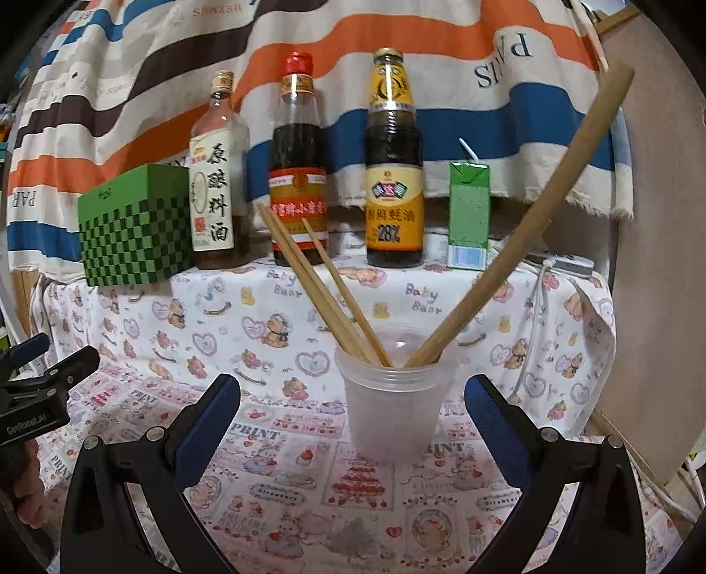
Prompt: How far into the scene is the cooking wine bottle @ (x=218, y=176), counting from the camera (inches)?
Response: 9.9 in

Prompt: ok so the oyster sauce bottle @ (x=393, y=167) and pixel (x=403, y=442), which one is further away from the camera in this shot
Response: the oyster sauce bottle @ (x=393, y=167)

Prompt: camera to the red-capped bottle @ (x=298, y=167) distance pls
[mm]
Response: 250 mm

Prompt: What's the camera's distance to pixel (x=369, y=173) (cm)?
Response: 24.7 cm

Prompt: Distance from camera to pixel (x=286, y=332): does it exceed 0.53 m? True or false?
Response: false

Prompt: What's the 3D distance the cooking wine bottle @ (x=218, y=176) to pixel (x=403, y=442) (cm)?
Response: 31.9 cm

